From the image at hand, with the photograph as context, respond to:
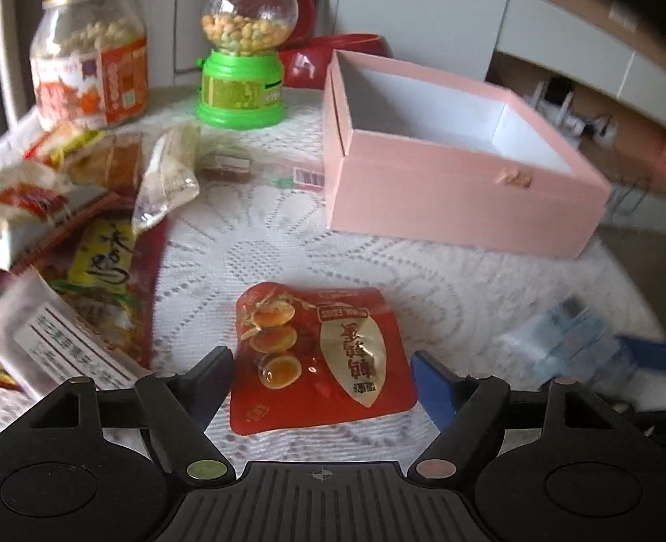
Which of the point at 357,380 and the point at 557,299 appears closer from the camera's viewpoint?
the point at 357,380

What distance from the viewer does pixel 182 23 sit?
57.9 cm

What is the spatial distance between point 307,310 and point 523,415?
88mm

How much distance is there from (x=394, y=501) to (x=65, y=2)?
382 millimetres

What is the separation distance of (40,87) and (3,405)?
0.918 feet

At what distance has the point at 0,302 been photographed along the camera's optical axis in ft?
0.43

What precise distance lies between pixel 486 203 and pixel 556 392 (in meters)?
0.16

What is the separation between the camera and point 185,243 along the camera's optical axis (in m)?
0.21

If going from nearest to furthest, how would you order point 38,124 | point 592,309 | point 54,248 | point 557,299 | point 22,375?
point 22,375 < point 54,248 < point 592,309 < point 557,299 < point 38,124

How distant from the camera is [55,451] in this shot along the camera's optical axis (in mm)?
54

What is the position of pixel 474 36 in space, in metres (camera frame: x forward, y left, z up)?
(0.824, -0.372, 0.601)

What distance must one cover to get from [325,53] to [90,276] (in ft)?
1.81

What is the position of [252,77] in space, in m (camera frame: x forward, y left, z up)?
(0.300, 0.068, 0.166)

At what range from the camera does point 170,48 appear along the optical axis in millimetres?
602

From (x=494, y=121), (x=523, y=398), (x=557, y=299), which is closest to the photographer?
(x=523, y=398)

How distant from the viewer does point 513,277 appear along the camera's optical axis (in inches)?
9.26

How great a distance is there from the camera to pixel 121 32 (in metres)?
0.25

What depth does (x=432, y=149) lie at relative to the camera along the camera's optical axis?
201 millimetres

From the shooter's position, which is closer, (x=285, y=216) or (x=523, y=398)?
(x=523, y=398)

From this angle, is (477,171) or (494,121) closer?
(477,171)

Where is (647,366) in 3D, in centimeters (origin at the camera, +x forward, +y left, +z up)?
(17.4, -19.1, -5.9)

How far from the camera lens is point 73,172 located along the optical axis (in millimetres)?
203

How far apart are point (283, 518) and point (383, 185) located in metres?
0.19
